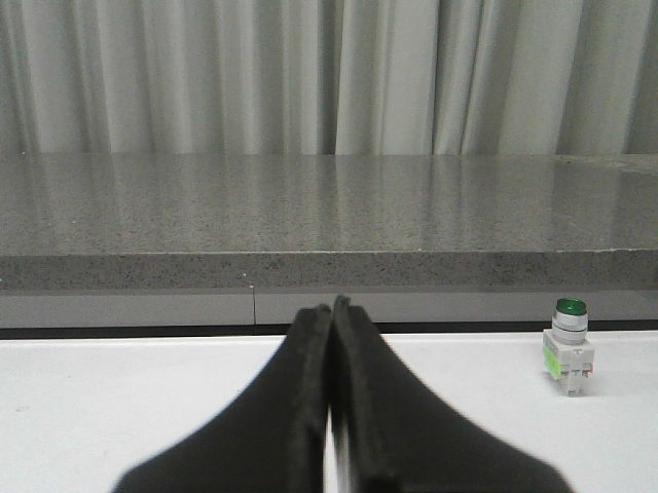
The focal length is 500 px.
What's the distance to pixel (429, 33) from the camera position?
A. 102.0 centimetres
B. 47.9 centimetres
A.
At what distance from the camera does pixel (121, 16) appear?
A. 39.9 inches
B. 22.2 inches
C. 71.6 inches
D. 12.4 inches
A.
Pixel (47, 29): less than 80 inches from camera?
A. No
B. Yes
B.
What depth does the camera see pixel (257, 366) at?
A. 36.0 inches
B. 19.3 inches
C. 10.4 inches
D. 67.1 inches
B.
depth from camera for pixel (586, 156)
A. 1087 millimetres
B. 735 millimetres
A.
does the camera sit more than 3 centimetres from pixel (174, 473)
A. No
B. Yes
B.
